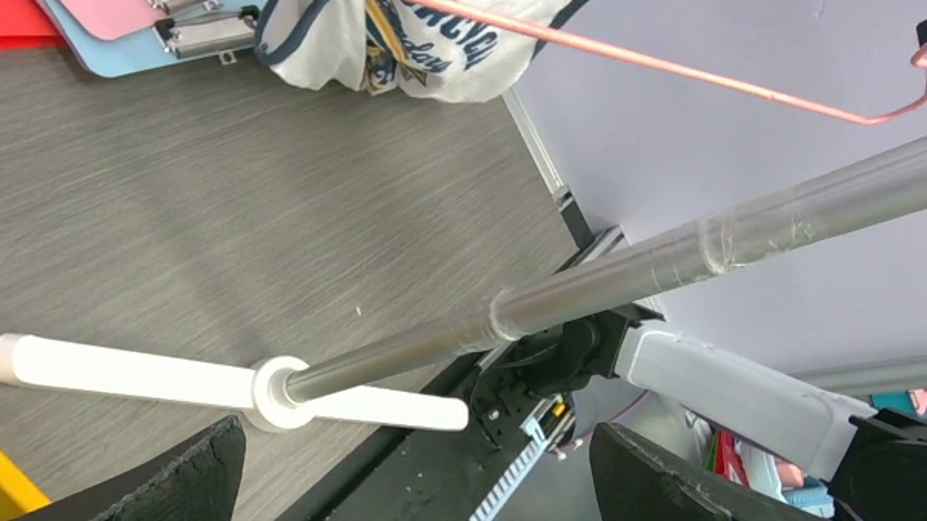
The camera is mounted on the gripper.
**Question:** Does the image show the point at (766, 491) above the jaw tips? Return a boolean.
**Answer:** false

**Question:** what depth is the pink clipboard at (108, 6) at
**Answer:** roughly 16.5 inches

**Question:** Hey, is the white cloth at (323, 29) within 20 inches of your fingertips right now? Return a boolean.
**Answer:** true

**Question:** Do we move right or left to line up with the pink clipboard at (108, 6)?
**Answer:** left

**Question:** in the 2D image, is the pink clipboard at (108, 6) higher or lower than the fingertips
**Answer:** higher

